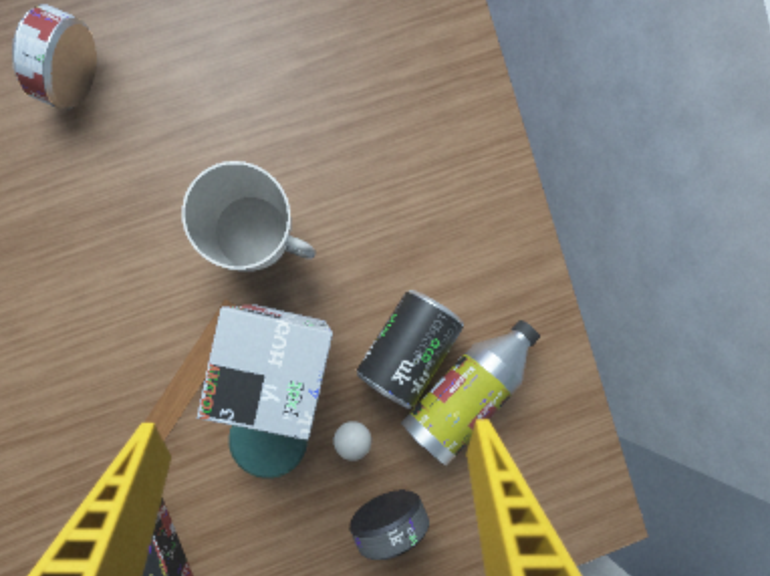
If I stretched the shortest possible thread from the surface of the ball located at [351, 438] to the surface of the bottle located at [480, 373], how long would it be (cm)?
3.7
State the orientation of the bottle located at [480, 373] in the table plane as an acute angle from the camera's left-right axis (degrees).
47
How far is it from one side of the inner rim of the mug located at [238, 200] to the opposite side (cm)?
8.9
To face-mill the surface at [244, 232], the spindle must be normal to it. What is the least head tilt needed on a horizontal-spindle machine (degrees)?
90
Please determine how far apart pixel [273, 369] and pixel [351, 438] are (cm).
20.9
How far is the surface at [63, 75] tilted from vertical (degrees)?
0
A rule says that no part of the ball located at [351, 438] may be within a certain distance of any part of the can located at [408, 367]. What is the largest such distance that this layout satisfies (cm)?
4.5
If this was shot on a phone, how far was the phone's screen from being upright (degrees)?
81
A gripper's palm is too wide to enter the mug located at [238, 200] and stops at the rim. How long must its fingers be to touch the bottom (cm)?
11.4
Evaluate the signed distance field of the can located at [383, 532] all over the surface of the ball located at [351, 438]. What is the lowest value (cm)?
5.7
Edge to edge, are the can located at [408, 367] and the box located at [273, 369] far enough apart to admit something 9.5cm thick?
no
